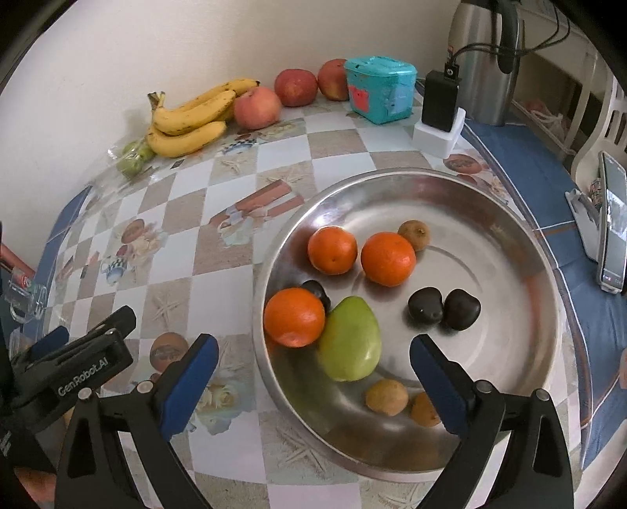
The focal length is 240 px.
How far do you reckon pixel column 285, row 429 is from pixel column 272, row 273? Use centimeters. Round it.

11 cm

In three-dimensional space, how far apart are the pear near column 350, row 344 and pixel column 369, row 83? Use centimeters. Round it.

29 cm

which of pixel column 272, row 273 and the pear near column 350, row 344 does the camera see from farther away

pixel column 272, row 273

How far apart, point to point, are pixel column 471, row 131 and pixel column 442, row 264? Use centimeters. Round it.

25 cm

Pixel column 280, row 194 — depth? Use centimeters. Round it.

24 cm

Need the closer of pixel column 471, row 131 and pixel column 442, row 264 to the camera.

pixel column 442, row 264

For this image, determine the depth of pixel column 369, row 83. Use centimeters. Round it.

23 cm

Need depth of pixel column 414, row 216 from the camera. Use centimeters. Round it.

20 cm

